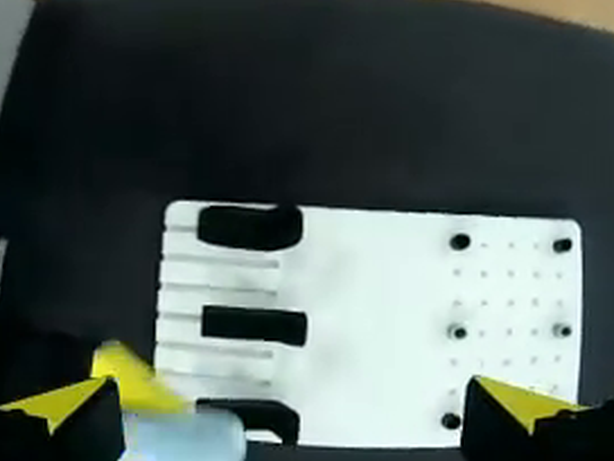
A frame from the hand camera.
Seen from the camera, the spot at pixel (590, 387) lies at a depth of 30 centimetres.
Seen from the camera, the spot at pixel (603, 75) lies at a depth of 34 centimetres.
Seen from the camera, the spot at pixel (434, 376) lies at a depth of 30 centimetres.
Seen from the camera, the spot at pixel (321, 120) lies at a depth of 34 centimetres.
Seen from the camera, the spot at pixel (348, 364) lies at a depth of 30 centimetres.
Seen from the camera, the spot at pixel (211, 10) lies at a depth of 36 centimetres.
